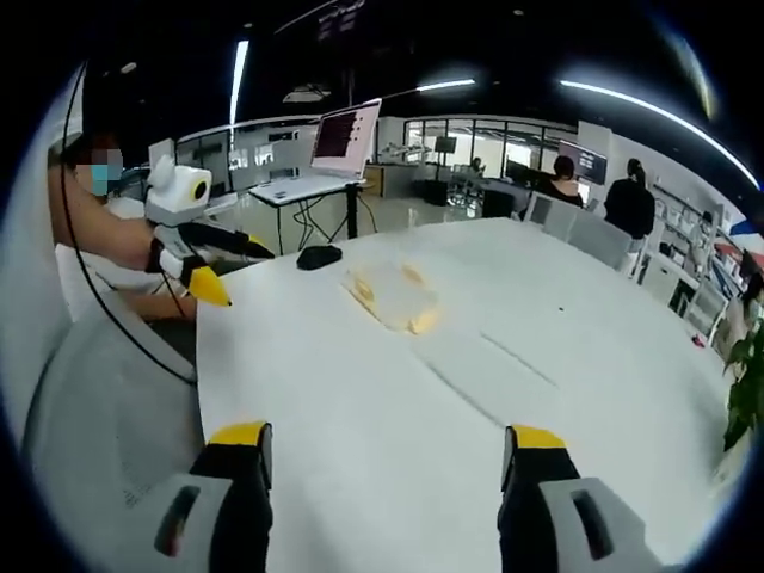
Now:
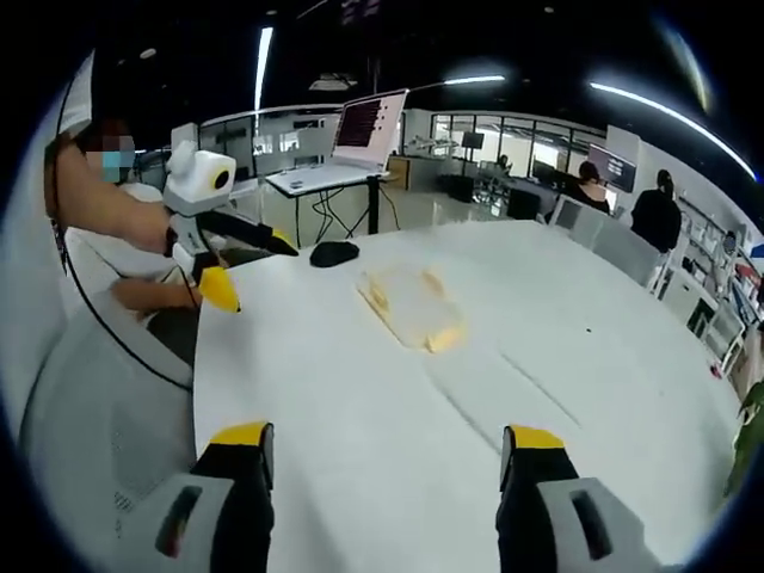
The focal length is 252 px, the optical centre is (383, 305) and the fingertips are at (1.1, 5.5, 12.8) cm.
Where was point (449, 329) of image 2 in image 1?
[431, 313]
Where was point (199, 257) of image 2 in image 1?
[187, 260]
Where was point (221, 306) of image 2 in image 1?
[213, 302]
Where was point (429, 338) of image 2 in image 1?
[412, 322]
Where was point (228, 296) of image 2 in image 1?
[219, 293]
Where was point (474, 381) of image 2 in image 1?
[457, 356]
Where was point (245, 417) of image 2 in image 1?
[241, 416]
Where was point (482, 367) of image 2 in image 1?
[464, 344]
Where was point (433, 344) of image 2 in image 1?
[416, 326]
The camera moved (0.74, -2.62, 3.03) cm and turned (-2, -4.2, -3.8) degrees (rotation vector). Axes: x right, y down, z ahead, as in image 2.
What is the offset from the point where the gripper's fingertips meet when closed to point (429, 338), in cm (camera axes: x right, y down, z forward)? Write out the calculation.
Match in image 1: (412, 322)
Lens distortion: small
With the camera's turn undone = (412, 322) rotated by (2, 4.2, 3.8) degrees = (430, 316)
Disparity in y = 316 − 338 = -22 px
Pixels from centre = 316 − 305 = 11 px
Depth = (focal length × move down − pixels from centre × move ahead) / disparity = (252 × (-2.62) − 11 × 3.03) / (-22) = (-660.24 − 33.33) / (-22) = -693.57 / (-22) = 31.5 cm
Right of the camera = (x − centre x) × depth / focal length = (429 − 383) × 31.5 / 252 = 5.8 cm
Down from the camera = (y − centre y) × depth / focal length = (338 − 305) × 31.5 / 252 = 4.1 cm
Offset = (right, down, depth) − fingertips = (5.8, 4.1, 31.5) − (1.1, 5.5, 12.8) = (4.7, -1.4, 18.7) cm
If I closed now, would that point be between the fingertips? no
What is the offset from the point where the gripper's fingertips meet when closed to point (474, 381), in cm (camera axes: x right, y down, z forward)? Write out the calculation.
Match in image 1: (457, 356)
Lens distortion: too large to triangulate
Depth ≈ 26.9 cm
Right of the camera ≈ 10.5 cm
Down from the camera ≈ 8.8 cm
Offset = (right, down, depth) − fingertips = (10.5, 8.8, 26.9) − (1.1, 5.5, 12.8) = (9.4, 3.3, 14.1) cm
If I closed now, would that point be between the fingertips? no
